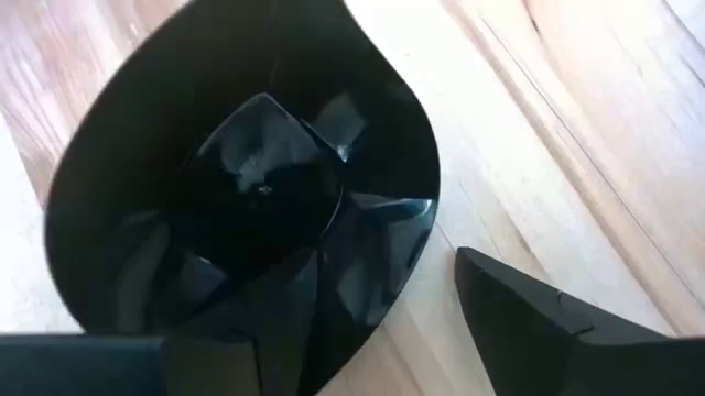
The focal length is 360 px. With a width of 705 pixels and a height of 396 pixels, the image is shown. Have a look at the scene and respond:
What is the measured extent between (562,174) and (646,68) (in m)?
0.054

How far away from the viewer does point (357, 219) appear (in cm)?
11.6

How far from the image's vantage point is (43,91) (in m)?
0.126

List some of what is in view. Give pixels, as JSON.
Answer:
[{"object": "glossy black plate", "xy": [243, 198]}]

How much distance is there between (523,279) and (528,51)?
92mm

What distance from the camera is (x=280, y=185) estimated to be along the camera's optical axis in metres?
0.109

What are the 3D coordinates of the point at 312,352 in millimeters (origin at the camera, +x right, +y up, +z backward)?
(-12, -45, -107)

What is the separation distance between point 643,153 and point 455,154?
0.066 meters

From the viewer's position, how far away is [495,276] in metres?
0.083

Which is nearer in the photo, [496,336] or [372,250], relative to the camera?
[496,336]

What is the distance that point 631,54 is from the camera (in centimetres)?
13.1

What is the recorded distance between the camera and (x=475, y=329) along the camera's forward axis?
0.093 metres

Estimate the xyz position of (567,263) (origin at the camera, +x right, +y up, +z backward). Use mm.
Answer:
(70, -21, -116)

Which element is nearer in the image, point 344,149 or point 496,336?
point 496,336

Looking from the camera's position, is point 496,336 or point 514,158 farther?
point 514,158

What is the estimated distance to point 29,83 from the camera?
127 mm

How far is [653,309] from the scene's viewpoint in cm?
11.3

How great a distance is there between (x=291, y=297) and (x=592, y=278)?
0.098 meters
